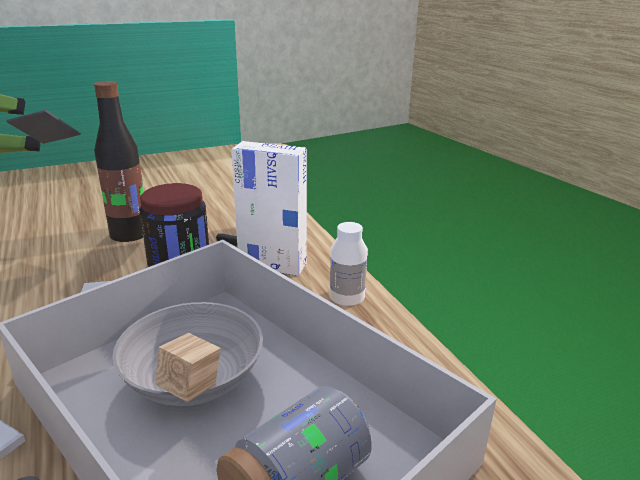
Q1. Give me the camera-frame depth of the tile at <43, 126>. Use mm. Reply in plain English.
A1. The depth of the tile at <43, 126> is 754 mm.

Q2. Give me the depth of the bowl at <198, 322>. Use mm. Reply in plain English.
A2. The depth of the bowl at <198, 322> is 605 mm.

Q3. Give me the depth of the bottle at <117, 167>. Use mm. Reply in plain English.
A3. The depth of the bottle at <117, 167> is 783 mm.

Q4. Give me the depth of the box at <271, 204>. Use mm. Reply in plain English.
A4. The depth of the box at <271, 204> is 716 mm.

